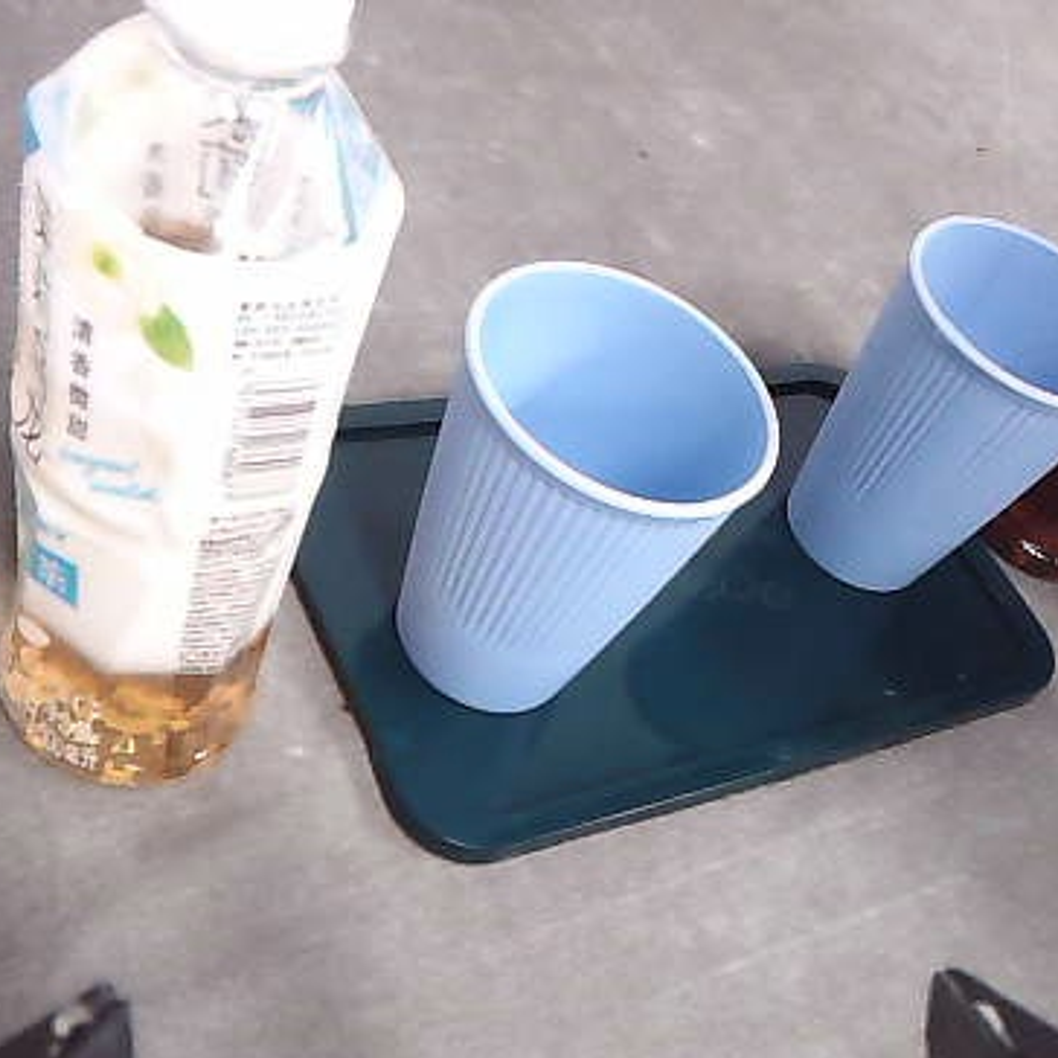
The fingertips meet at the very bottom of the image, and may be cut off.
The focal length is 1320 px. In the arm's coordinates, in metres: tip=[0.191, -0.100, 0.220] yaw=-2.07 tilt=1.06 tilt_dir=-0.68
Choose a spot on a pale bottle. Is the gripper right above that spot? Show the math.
Pale bottle: at (187, 382)
Spot straight below the gripper: below the picture
Error right in the picture: about -0.048 m
Error up in the picture: about 0.132 m
Picture right, in the arm's axes = (cos(yaw), sin(yaw)) = (cos(-2.07), sin(-2.07)) = (-0.479, -0.878)
Picture up, in the arm's axes = (-sin(yaw), cos(yaw)) = (0.878, -0.479)
Move = error right * picture right + error up * picture up = -0.048 * (-0.479, -0.878) + 0.132 * (0.878, -0.479) = (0.139, -0.021) m
Goal = tip + move = (0.191, -0.100) + (0.139, -0.021) = (0.330, -0.121) m
Length of the move = sqrt(0.139^2 + (-0.021)^2) = 0.141 m
Lined up (within 0.02 m)? 0.141 >= 0.02, so no
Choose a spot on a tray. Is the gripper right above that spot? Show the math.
Tray: at (745, 701)
Spot straight below the gripper: below the picture
Error right in the picture: about 0.131 m
Error up in the picture: about 0.211 m
Picture right, in the arm's axes = (cos(yaw), sin(yaw)) = (cos(-2.07), sin(-2.07)) = (-0.479, -0.878)
Picture up, in the arm's axes = (-sin(yaw), cos(yaw)) = (0.878, -0.479)
Move = error right * picture right + error up * picture up = 0.131 * (-0.479, -0.878) + 0.211 * (0.878, -0.479) = (0.123, -0.216) m
Goal = tip + move = (0.191, -0.100) + (0.123, -0.216) = (0.314, -0.316) m
Length of the move = sqrt(0.123^2 + (-0.216)^2) = 0.249 m
Lined up (within 0.02 m)? 0.249 >= 0.02, so no
